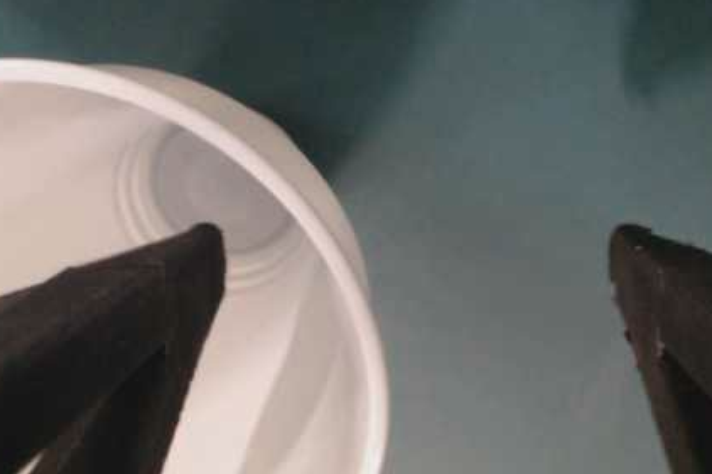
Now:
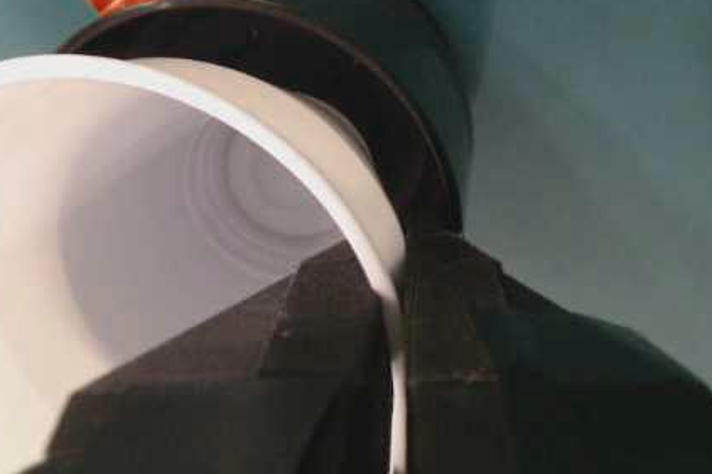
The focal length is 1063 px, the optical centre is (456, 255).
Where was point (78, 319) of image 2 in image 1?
out of view
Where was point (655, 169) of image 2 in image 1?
out of view
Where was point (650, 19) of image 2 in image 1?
out of view
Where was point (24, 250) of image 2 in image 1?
out of view
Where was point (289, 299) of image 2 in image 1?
on the gripper
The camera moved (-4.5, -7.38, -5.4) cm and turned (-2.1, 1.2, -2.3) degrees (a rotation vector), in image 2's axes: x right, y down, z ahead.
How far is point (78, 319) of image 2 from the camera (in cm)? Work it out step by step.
In image 1: out of view, so can't triangulate
Depth ≈ 15.1 cm
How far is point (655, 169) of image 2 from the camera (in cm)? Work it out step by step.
In image 1: out of view, so can't triangulate
Depth ≈ 22.3 cm
